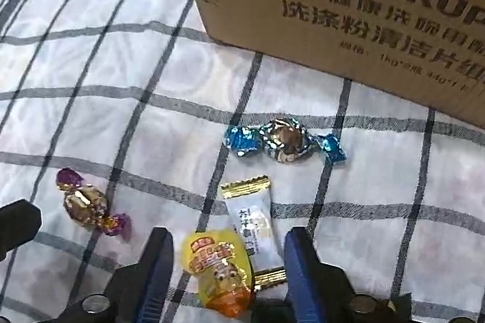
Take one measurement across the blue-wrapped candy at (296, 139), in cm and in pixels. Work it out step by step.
Physical span ≈ 6.2 cm
Edge pixels: (224, 139), (338, 139)
Span in the image = 338 - 224 = 114 px
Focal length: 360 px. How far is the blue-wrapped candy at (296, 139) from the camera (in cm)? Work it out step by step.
Depth = focal length × physical span / span in the image = 360 × 6.2 / 114 = 19.6 cm
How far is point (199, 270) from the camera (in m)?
0.169
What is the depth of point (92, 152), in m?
0.215
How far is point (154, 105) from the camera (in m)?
0.219
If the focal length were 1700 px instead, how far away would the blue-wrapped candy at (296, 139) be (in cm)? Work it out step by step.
Depth = focal length × physical span / span in the image = 1700 × 6.2 / 114 = 92.5 cm
